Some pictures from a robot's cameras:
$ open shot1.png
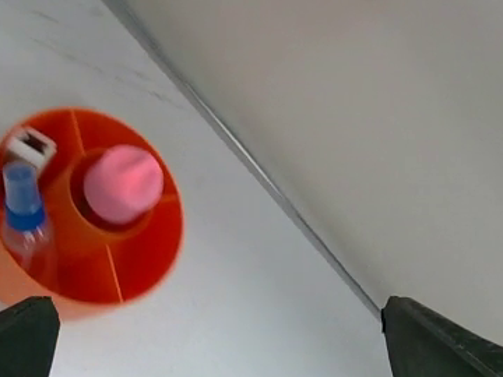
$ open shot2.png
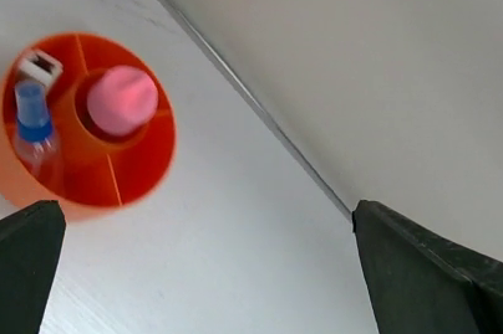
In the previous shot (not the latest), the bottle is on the left.
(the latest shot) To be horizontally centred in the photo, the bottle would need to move right.
